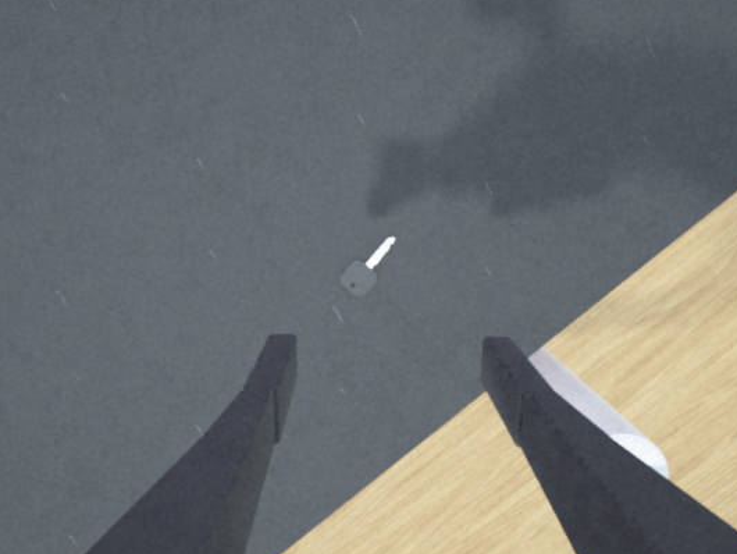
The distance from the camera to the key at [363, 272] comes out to 40 centimetres.
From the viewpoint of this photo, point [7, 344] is 40 centimetres away.
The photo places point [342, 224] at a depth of 39 centimetres.
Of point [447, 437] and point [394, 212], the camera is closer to point [394, 212].
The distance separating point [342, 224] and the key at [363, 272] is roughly 4 centimetres.
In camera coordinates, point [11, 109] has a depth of 36 centimetres.
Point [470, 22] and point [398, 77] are 7 centimetres apart.
